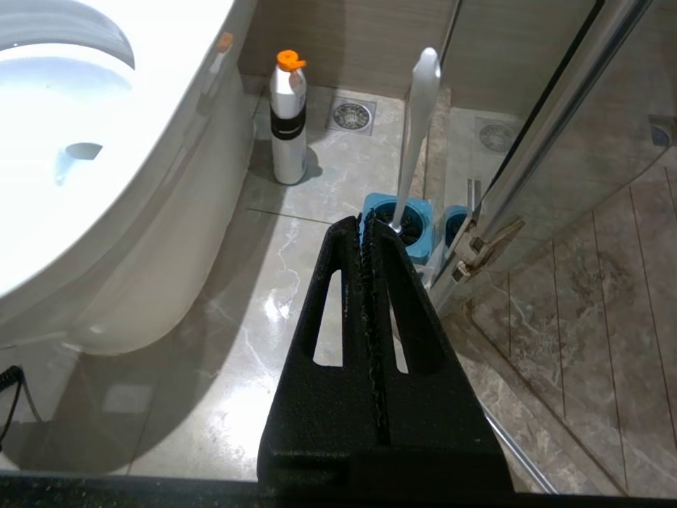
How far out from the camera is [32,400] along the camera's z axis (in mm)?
673

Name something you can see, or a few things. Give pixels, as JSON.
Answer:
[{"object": "orange cap", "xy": [289, 61]}, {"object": "toilet brush", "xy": [415, 135]}, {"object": "glass door", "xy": [565, 106]}]

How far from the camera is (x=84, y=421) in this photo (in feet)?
2.176

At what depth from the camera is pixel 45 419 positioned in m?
0.661

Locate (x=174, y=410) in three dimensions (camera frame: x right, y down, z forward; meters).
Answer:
(-0.252, 0.240, 0.677)

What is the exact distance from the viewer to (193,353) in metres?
0.717

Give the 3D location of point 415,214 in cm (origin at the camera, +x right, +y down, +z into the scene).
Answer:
(10.9, -5.8, 66.6)

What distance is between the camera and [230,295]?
76.7 cm

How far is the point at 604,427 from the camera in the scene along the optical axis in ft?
2.246

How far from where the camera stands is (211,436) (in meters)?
0.664

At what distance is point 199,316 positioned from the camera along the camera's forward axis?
74.5 cm
